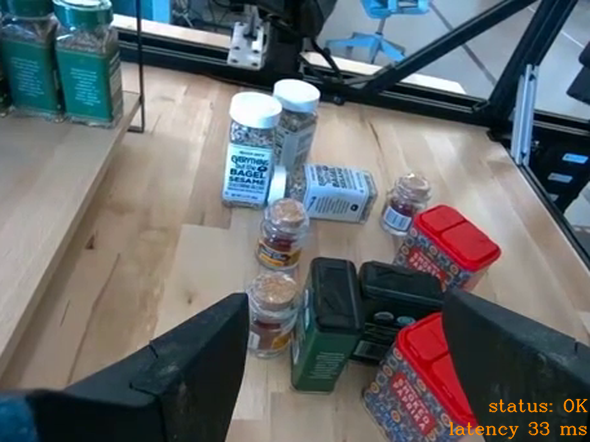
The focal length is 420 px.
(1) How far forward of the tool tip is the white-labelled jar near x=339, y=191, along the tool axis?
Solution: 12.2 inches
